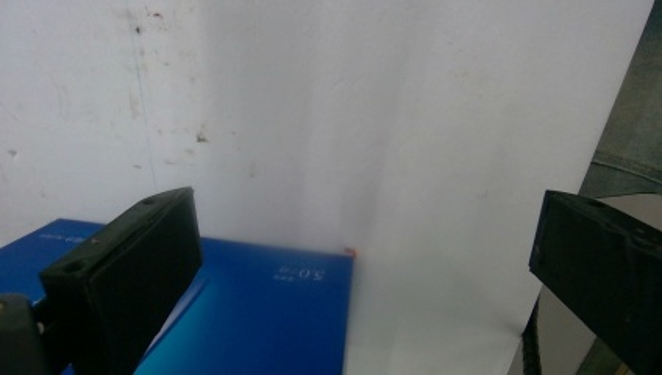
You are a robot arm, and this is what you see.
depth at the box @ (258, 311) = 20 cm
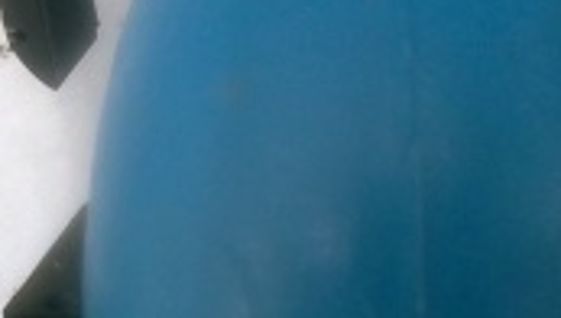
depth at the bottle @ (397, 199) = 7 cm
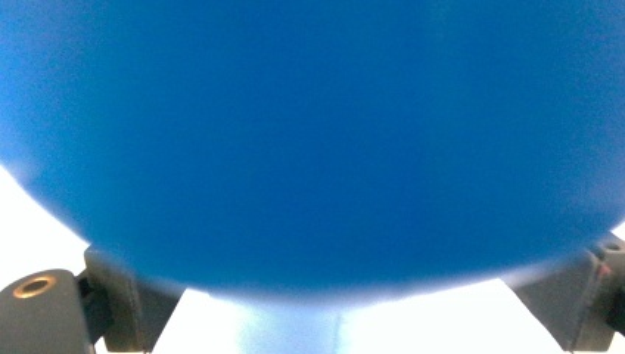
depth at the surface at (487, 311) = 15 cm
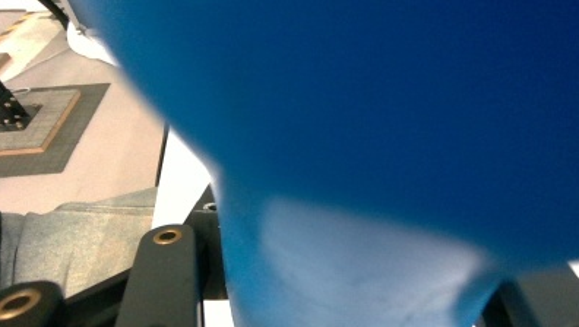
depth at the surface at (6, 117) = 128 cm
